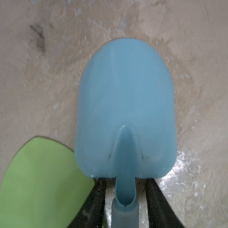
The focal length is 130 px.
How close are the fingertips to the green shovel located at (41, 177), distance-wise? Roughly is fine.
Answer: 3 inches.
